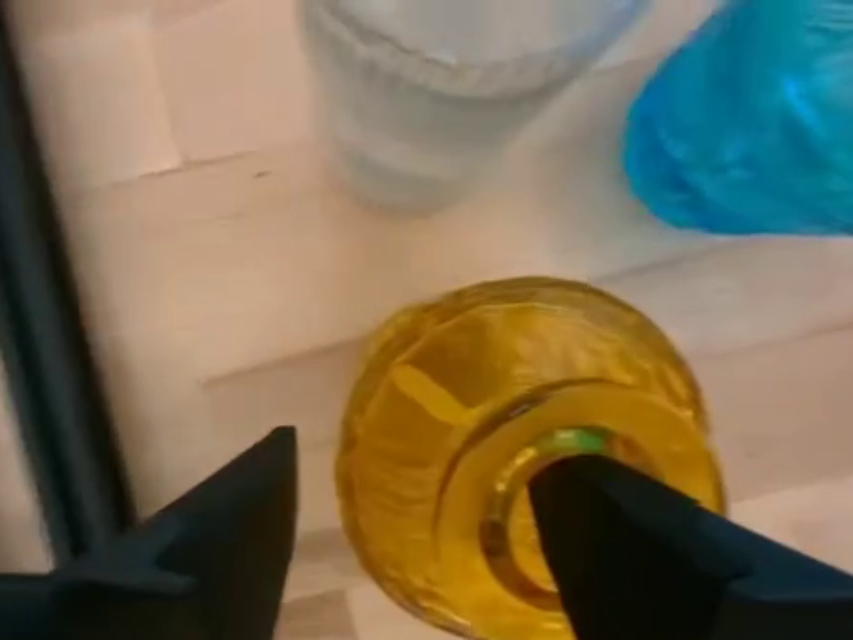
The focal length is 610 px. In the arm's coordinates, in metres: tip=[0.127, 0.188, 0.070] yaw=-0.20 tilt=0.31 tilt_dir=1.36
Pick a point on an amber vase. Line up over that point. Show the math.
Amber vase: at (530, 462)
Where the gripper would land: (411, 451)
Offset right in the picture ~ 0.017 m
Offset up in the picture ~ 0.000 m
Picture right, in the arm's axes = (cos(yaw), sin(yaw)) = (cos(-0.20), sin(-0.20)) = (0.980, -0.199)
Picture up, in the arm's axes = (-sin(yaw), cos(yaw)) = (0.199, 0.980)
Move = offset right * picture right + offset up * picture up = 0.017 * (0.980, -0.199) + 0.000 * (0.199, 0.980) = (0.017, -0.003) m
Target = tip + move = (0.127, 0.188) + (0.017, -0.003) = (0.144, 0.185) m
Distance to move = sqrt(0.017**2 + (-0.003)**2) = 0.017 m
Lined up to begin with (within 0.02 m)? 0.017 < 0.02, so yes
